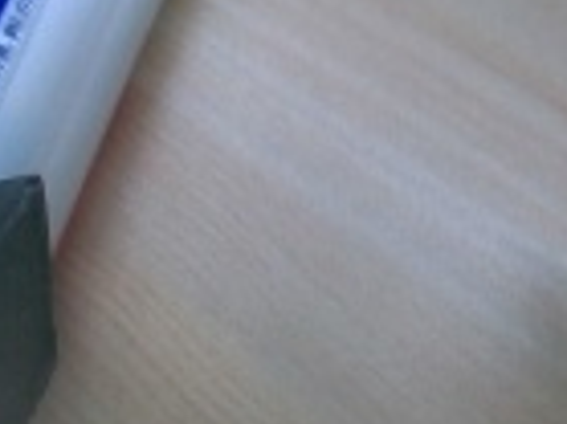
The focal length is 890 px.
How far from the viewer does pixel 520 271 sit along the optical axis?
132 millimetres

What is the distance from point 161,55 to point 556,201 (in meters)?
0.066

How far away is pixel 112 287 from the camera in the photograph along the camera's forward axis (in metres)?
0.134

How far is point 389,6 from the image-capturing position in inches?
5.58

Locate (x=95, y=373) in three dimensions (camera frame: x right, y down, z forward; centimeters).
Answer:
(-2.8, 2.4, 13.2)

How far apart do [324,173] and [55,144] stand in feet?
0.135

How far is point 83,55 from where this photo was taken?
12.0cm

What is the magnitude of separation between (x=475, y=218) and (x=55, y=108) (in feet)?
0.208

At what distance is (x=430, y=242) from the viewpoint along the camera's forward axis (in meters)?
0.134

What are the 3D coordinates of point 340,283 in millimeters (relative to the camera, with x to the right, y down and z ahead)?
(9, 11, 133)

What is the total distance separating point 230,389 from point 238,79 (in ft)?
0.157

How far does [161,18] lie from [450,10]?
0.047 meters

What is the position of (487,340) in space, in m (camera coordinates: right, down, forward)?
(0.030, 0.019, 0.130)

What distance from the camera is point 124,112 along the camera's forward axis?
5.52 inches

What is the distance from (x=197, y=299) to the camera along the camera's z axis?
0.133m

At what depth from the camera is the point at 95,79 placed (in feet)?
0.402

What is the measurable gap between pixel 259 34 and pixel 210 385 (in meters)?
0.055

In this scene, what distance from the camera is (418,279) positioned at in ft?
0.435
